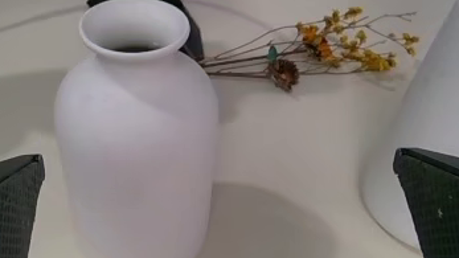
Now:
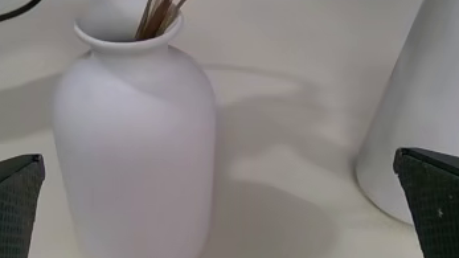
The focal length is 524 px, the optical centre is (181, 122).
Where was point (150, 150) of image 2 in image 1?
[146, 158]
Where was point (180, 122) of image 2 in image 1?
[179, 133]
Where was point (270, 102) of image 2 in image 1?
[284, 105]
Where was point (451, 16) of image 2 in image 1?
out of view
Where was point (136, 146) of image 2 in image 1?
[133, 154]
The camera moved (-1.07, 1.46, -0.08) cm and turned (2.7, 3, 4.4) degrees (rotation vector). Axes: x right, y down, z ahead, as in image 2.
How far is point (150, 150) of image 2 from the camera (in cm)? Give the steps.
Same point in image 1: (146, 158)
Lens distortion: small
With the camera's turn undone = (146, 158) rotated by (-2.7, -3, -4.4) degrees = (122, 187)
Parallax in y = 187 − 150 = 37 px
Pixels from centre = 187 − 122 = 65 px
Depth = (focal length × move down − pixels from centre × move ahead) ÷ parallax = (524 × 1.46 − 65 × (-0.08)) ÷ 37 = (765.04 − (-5.2)) ÷ 37 = 770.24 ÷ 37 = 20.8 cm
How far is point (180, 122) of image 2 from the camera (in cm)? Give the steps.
Same point in image 1: (179, 133)
Lens distortion: small
With the camera's turn undone = (179, 133) rotated by (-2.7, -3, -4.4) degrees = (153, 159)
Parallax in y = 159 − 122 = 37 px
Pixels from centre = 159 − 122 = 37 px
Depth = (focal length × move down − pixels from centre × move ahead) ÷ parallax = (524 × 1.46 − 37 × (-0.08)) ÷ 37 = (765.04 − (-2.96)) ÷ 37 = 768 ÷ 37 = 20.8 cm
